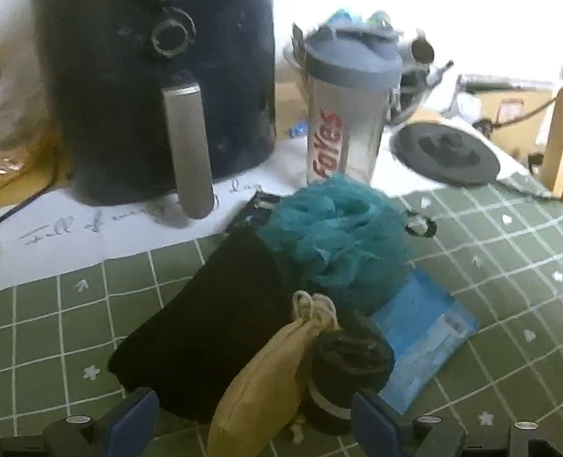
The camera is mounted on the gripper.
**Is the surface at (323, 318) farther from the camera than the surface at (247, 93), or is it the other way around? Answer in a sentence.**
The surface at (247, 93) is deeper.

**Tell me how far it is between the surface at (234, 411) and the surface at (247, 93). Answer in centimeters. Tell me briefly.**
About 31.4 cm apart.

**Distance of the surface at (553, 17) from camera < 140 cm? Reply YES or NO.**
YES

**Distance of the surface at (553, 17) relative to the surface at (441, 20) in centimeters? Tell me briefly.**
Straight line: 35.6 cm.

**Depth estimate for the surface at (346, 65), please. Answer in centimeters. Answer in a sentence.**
It's roughly 34.8 cm from the lens.

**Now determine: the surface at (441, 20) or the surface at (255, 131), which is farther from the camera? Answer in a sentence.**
The surface at (441, 20) is further away.

